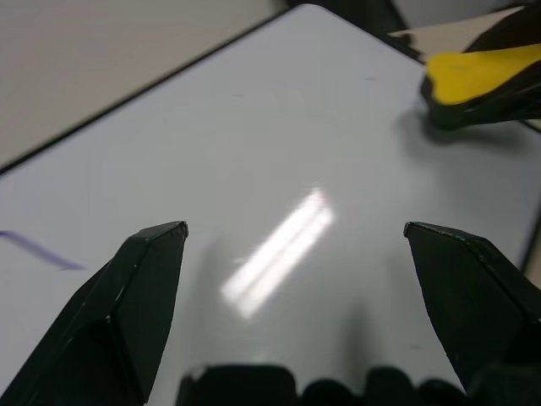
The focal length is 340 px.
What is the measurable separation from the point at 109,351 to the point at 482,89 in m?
0.183

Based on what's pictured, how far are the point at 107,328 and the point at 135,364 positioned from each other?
0.037 feet

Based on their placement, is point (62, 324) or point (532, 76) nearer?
point (62, 324)

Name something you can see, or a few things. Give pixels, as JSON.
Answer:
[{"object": "purple stroke", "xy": [38, 250]}]

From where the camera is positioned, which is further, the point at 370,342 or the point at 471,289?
the point at 370,342

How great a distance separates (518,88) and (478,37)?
0.142ft

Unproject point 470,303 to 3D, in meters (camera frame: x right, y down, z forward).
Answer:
(0.044, 0.022, 0.073)

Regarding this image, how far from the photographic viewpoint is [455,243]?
0.079 m

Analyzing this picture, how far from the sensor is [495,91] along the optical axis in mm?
154

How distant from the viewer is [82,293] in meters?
0.064

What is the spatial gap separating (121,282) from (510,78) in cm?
17.9

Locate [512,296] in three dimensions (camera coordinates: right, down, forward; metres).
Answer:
(0.046, 0.017, 0.062)

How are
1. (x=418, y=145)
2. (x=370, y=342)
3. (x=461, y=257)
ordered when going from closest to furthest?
(x=461, y=257) → (x=370, y=342) → (x=418, y=145)

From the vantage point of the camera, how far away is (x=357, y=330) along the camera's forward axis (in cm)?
12.4

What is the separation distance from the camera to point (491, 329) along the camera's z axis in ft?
0.219

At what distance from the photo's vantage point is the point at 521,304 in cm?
6.1

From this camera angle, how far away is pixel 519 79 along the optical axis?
0.487ft

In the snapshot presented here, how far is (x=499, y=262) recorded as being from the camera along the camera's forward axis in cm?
7.0
